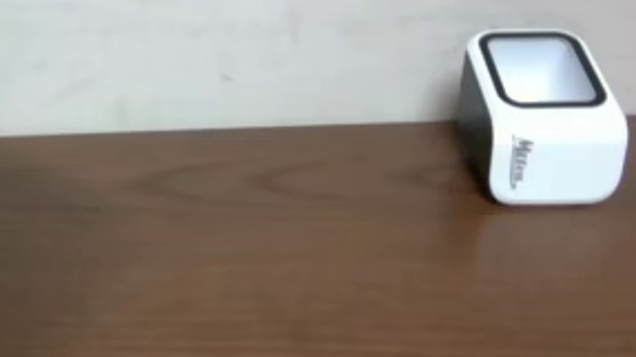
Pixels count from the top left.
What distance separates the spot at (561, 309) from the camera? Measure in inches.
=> 16.5
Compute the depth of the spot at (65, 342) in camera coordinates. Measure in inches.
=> 14.3
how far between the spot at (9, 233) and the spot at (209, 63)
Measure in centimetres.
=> 22.7
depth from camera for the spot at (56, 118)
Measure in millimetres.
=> 604
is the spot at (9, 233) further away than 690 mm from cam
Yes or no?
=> No.
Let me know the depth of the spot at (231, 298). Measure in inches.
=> 16.0
